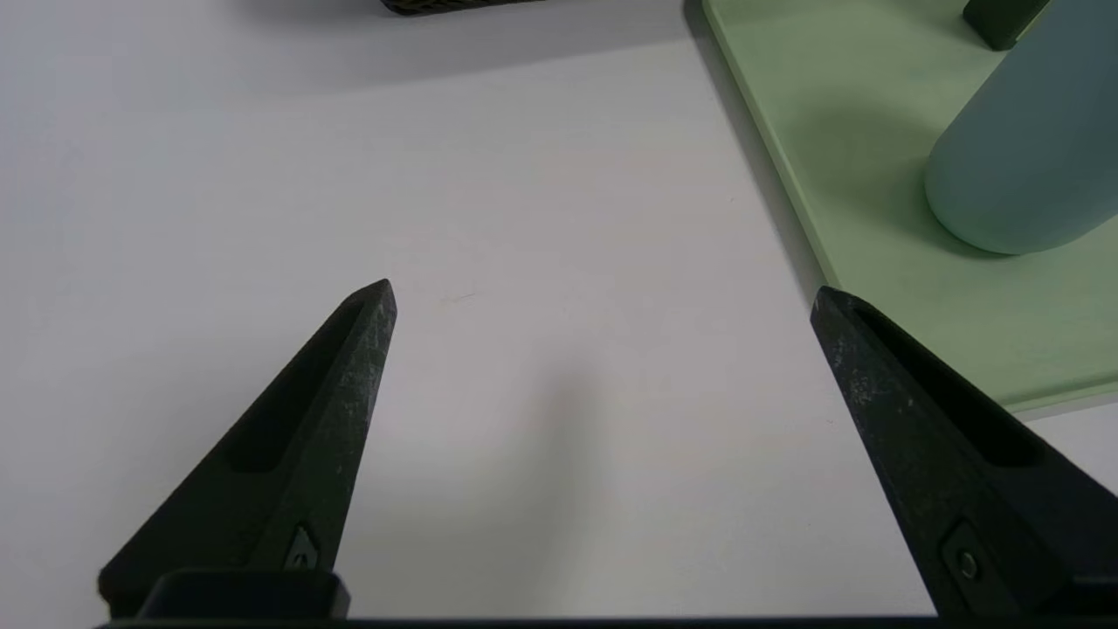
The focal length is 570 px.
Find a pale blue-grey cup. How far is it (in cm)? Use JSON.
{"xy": [1023, 162], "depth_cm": 20.0}
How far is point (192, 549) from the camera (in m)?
0.06
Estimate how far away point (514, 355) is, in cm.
22.6
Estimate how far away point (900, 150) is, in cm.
26.6
